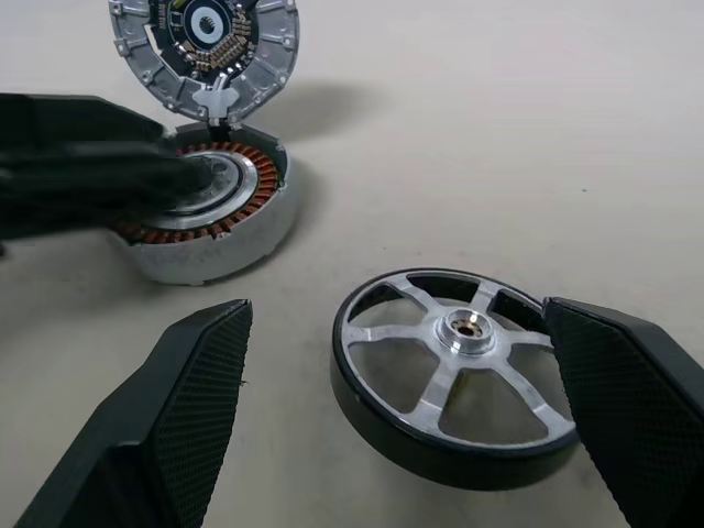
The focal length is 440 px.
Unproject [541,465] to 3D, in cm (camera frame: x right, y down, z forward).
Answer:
(4.7, 4.9, 10.7)

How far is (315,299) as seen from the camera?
0.607ft

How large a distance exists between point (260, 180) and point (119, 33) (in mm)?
102

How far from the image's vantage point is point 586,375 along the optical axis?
0.085 m

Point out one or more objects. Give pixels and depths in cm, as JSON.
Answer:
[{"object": "lid", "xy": [206, 50], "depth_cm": 22.0}, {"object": "motor housing", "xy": [208, 216], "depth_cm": 19.1}, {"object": "spoked rotor", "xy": [455, 367], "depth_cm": 12.7}]

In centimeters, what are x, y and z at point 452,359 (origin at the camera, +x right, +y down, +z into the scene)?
(3.1, 2.8, 12.9)

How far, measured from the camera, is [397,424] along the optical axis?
0.376 feet

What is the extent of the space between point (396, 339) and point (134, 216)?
12.2 cm

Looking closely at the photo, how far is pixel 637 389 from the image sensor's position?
0.229 ft

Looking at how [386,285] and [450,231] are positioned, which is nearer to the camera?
[386,285]

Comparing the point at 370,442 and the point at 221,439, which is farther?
the point at 370,442

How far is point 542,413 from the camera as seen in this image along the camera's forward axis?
116mm

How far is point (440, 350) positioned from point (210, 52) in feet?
0.617

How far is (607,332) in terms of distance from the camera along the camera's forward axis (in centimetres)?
7.7

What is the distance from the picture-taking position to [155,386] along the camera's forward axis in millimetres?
65

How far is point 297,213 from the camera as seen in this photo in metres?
0.221

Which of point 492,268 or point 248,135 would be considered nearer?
point 492,268

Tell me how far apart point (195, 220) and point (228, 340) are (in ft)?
0.381
